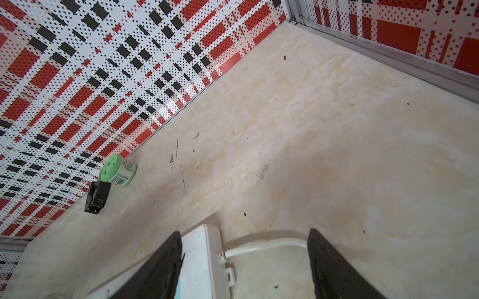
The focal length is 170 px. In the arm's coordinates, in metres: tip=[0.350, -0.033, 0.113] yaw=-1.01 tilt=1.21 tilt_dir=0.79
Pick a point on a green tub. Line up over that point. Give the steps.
Green tub: pixel (118, 171)
Where the gripper would land: (294, 260)
Error right in the picture ≈ -0.375 m
Error up in the picture ≈ 0.189 m
Picture right, in the arm's axes = (cos(yaw), sin(yaw)) = (cos(-1.01), sin(-1.01)) = (0.532, -0.847)
Picture up, in the arm's axes = (-sin(yaw), cos(yaw)) = (0.847, 0.532)
Move = error right × picture right + error up × picture up = -0.375 × (0.532, -0.847) + 0.189 × (0.847, 0.532) = (-0.039, 0.418) m
Target = tip + move = (0.350, -0.033) + (-0.039, 0.418) = (0.311, 0.385) m
Length of the move = √((-0.039)² + 0.418²) = 0.420 m
Lined up before the move (within 0.02 m)? 0.420 ≥ 0.02, so no
